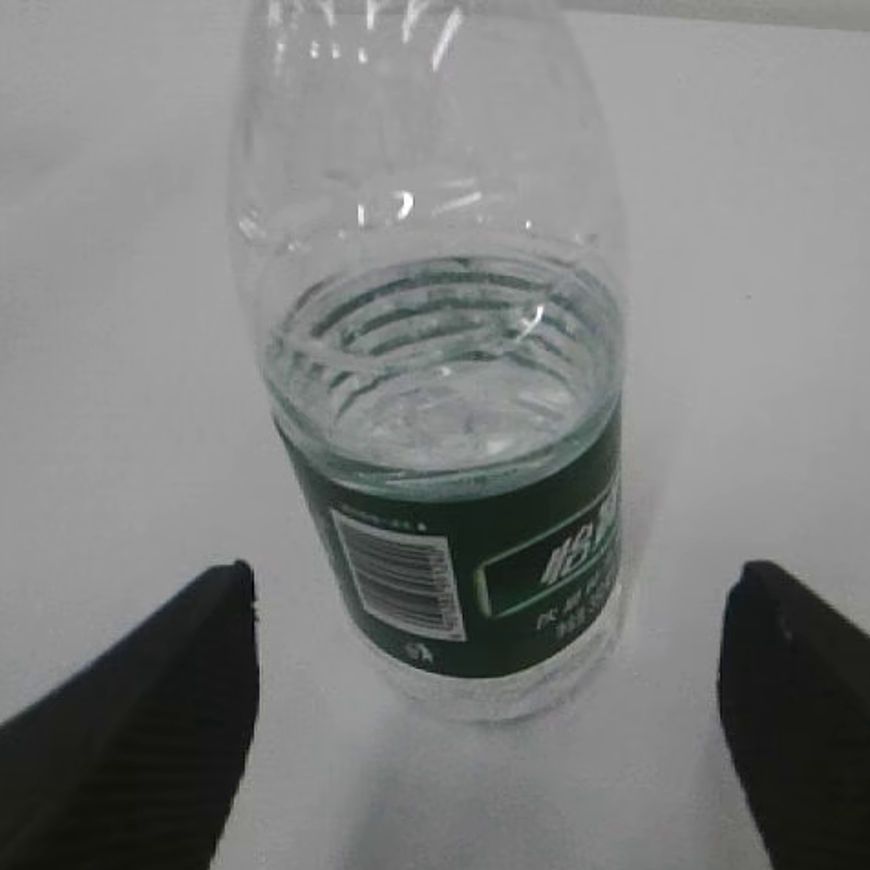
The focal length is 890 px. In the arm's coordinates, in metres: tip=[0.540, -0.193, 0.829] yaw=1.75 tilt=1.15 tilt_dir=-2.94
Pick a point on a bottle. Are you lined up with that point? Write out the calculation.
Bottle: pixel (424, 209)
Spot straight below the gripper: (497, 782)
Offset right in the image ≈ -0.022 m
Offset up in the image ≈ 0.213 m
Image right, in the arm's axes = (cos(yaw), sin(yaw)) = (cos(1.75), sin(1.75)) = (-0.178, 0.984)
Image up, in the arm's axes = (-sin(yaw), cos(yaw)) = (-0.984, -0.178)
Move = offset right × image right + offset up × image up = -0.022 × (-0.178, 0.984) + 0.213 × (-0.984, -0.178) = (-0.206, -0.060) m
New position = tip + move = (0.540, -0.193) + (-0.206, -0.060) = (0.334, -0.253) m
Distance to move = √((-0.206)² + (-0.060)²) = 0.215 m
Lined up (within 0.02 m)? 0.215 ≥ 0.02, so no
